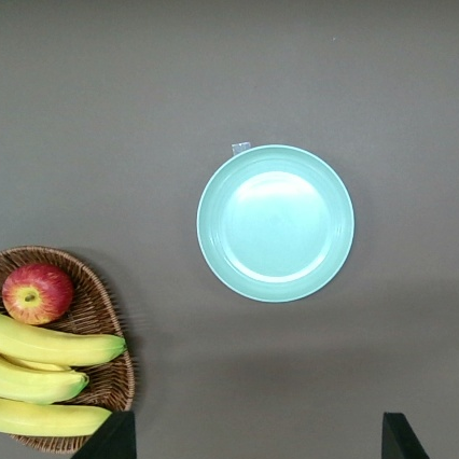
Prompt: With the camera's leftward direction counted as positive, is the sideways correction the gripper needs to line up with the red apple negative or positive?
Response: positive

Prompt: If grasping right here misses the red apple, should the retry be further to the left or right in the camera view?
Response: left

